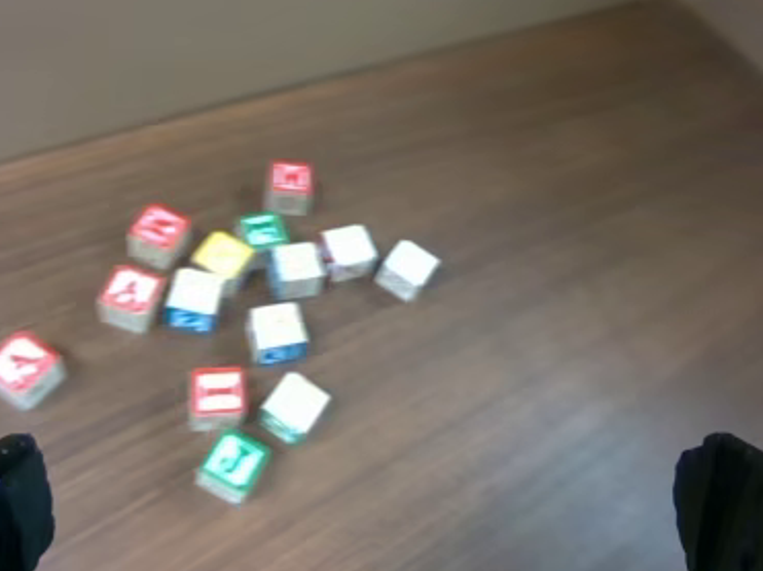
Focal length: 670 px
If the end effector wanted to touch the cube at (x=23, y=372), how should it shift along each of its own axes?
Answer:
left 20.6 cm, down 17.4 cm, forward 24.4 cm
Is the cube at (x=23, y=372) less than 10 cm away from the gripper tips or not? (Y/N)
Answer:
N
